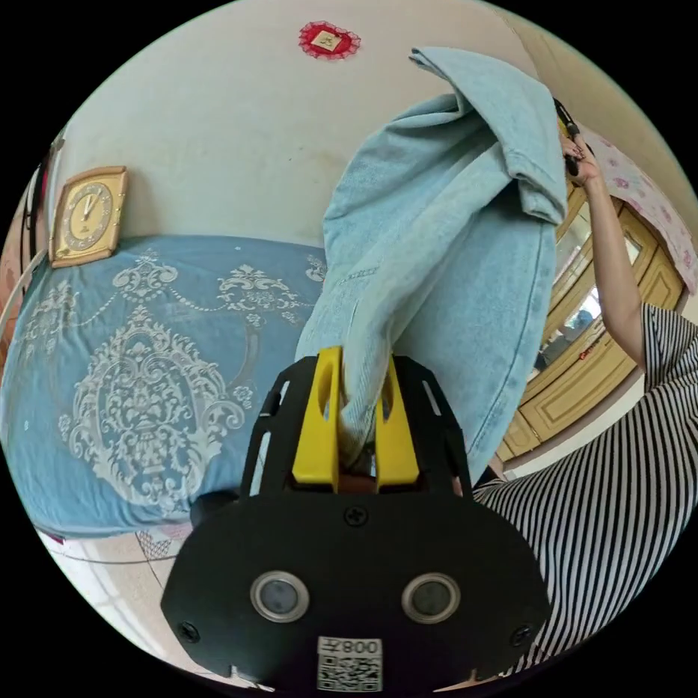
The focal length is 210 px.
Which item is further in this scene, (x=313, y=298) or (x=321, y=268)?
(x=321, y=268)

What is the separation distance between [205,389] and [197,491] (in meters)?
0.202

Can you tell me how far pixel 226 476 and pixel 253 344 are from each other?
1.062 feet

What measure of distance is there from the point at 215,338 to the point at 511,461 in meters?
2.217

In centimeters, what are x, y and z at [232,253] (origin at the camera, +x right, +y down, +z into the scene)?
(-48.9, -40.3, 75.8)

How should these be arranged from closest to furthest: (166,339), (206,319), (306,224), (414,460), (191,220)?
1. (414,460)
2. (166,339)
3. (206,319)
4. (191,220)
5. (306,224)

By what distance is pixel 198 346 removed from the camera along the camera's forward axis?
1.417ft

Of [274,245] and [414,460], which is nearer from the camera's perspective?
[414,460]

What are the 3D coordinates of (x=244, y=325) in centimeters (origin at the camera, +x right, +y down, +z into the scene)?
(-28.8, -6.6, 54.0)

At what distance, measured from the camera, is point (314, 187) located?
0.889 meters

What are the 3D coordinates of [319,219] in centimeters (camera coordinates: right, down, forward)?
(-17.0, -72.3, 105.2)

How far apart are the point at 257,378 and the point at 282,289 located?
0.420 metres

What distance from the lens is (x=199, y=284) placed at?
57.7 centimetres

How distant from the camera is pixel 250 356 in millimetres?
485

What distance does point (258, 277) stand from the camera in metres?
0.732

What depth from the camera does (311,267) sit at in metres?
0.955

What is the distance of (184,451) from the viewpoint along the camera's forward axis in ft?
0.920

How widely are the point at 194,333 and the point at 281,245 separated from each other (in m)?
0.711

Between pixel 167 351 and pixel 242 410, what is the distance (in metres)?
0.234

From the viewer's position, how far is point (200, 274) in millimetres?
609

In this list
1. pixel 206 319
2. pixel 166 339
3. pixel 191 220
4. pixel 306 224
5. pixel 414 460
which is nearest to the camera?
pixel 414 460

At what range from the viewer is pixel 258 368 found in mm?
470

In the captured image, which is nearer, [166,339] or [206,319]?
[166,339]
